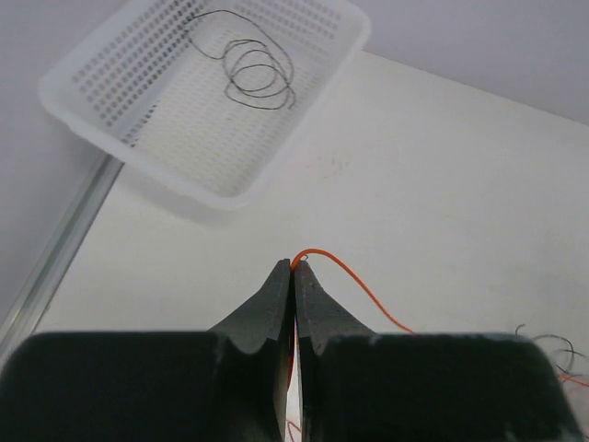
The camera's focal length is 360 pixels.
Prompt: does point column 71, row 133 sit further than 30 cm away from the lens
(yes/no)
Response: yes

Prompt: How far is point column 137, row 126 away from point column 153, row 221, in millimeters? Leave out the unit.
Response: 141

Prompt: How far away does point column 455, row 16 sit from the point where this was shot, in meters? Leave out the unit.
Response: 0.499

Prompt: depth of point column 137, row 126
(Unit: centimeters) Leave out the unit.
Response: 49.4

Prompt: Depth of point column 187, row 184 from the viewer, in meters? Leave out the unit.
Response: 0.358

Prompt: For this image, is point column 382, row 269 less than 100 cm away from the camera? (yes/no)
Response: yes

